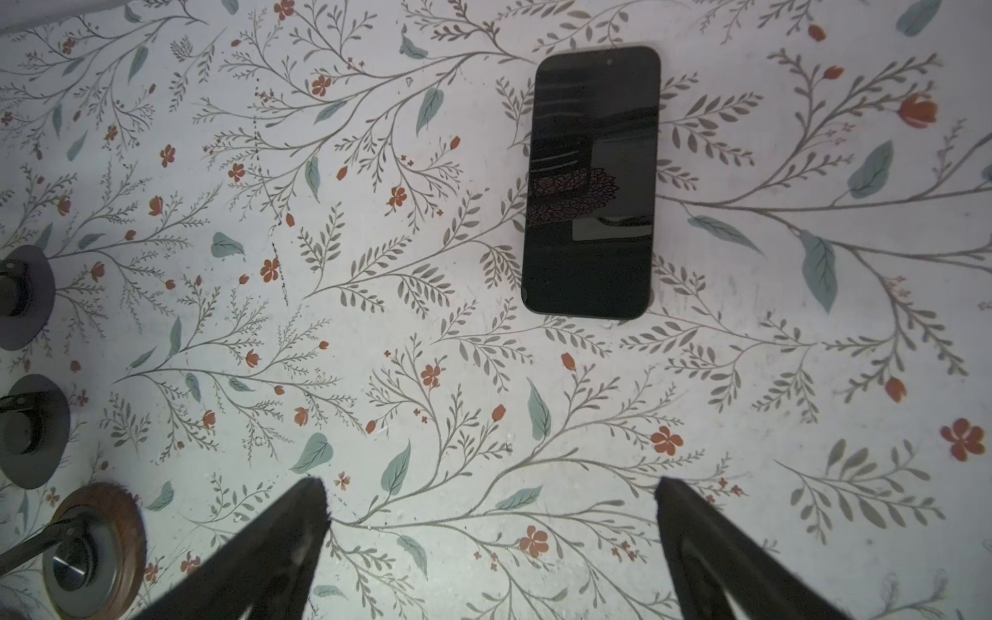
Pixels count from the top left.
Relative to the gripper, the black phone at (590, 183) is on the right.
Measured along the approach axis, the fingertips are short of the black phone at (590, 183) by 0.150 metres.
To line the gripper up with the black phone at (590, 183) in its own frame, it must move 0.056 metres up.
